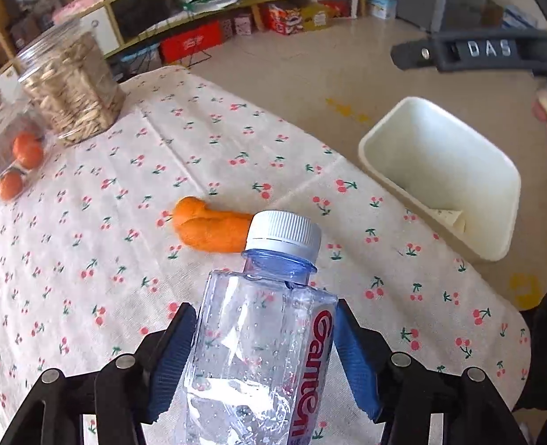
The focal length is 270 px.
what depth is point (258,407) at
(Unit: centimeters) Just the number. 7.7
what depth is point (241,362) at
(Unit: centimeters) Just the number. 8.4
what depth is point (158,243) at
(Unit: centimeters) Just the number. 19.2
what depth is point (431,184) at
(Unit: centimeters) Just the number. 45.7
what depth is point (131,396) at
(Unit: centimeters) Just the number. 5.7
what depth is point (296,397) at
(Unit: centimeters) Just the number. 7.8
